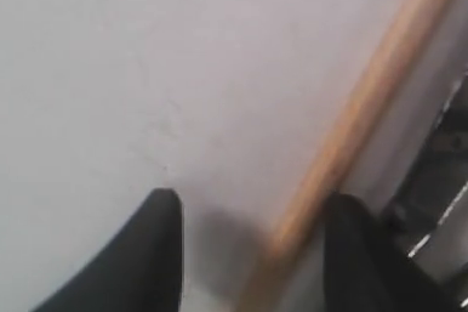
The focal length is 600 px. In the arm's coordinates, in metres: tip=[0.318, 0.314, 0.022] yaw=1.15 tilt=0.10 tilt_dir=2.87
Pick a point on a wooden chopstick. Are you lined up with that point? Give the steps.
Wooden chopstick: pixel (394, 78)
Going straight down, the gripper lands at: (256, 228)
Error right in the picture ≈ 0.029 m
Error up in the picture ≈ 0.036 m
Picture right, in the arm's axes = (cos(yaw), sin(yaw)) = (cos(1.15), sin(1.15)) = (0.408, 0.913)
Picture up, in the arm's axes = (-sin(yaw), cos(yaw)) = (-0.913, 0.408)
Move = error right × picture right + error up × picture up = 0.029 × (0.408, 0.913) + 0.036 × (-0.913, 0.408) = (-0.021, 0.041) m
Goal = tip + move = (0.318, 0.314) + (-0.021, 0.041) = (0.297, 0.355) m
Distance to move = √((-0.021)² + 0.041²) = 0.046 m
Lined up (within 0.02 m)? 0.046 ≥ 0.02, so no
